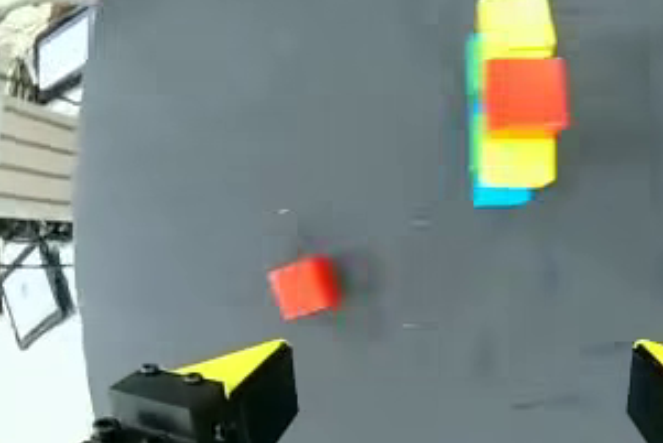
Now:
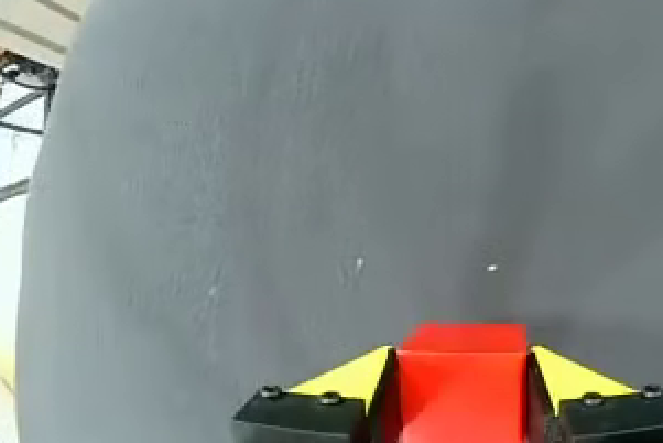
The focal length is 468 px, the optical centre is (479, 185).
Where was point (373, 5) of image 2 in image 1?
[208, 120]
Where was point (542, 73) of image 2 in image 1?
[282, 121]
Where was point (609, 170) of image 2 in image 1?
[322, 152]
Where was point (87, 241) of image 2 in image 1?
[117, 284]
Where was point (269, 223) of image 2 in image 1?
[197, 233]
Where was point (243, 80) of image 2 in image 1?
[167, 175]
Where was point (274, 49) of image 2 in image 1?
[175, 156]
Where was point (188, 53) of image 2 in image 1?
[139, 172]
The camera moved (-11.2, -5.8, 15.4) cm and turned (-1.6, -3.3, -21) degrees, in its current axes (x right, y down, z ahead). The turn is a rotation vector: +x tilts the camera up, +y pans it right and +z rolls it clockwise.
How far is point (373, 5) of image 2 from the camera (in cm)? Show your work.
Same point in image 1: (208, 120)
Lens distortion: too large to triangulate
Estimated depth: about 15.0 cm
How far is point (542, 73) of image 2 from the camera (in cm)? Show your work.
Same point in image 1: (282, 121)
Lens distortion: too large to triangulate
Estimated depth: about 14.8 cm
